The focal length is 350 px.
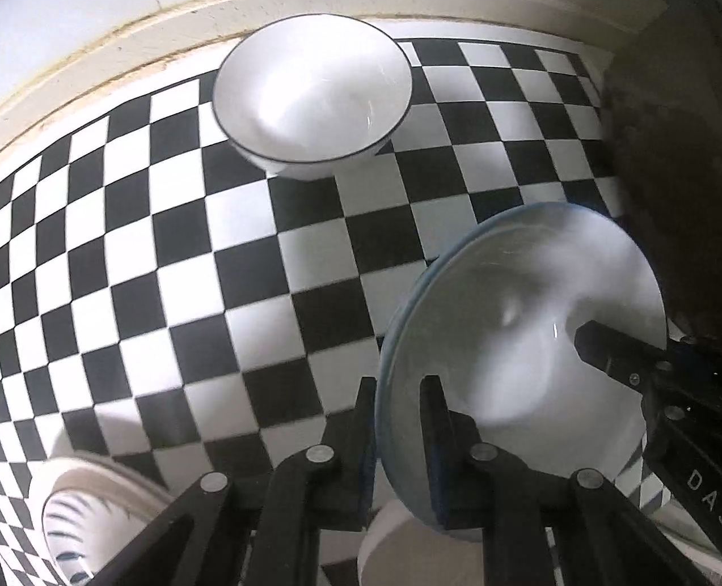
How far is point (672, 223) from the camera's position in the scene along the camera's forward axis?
0.620ft

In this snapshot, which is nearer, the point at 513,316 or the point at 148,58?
the point at 513,316

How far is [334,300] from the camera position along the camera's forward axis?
247mm

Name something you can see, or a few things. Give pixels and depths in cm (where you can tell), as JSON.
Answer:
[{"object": "ribbed white dish", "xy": [89, 517]}, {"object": "black-and-white checkered cloth", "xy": [167, 249], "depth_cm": 23.6}, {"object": "cream wall ledge", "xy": [110, 41]}]

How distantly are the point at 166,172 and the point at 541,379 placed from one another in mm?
301

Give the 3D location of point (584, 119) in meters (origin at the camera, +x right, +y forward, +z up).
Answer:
(0.232, 0.283, 0.189)

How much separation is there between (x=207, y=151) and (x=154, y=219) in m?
0.068

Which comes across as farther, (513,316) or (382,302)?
(382,302)

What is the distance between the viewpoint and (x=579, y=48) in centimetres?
28.8

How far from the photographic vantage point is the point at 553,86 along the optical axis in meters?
0.283

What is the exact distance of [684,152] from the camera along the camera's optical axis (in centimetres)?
15.3

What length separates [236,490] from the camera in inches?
2.83

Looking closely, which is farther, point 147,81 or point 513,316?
point 147,81

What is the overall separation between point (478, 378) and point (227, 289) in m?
0.178

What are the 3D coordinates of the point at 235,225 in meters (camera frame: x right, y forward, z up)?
(-0.093, 0.243, 0.049)

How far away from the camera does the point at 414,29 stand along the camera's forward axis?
0.271 meters

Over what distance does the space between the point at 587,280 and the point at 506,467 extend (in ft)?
0.393

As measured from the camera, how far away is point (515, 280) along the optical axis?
15.9 cm
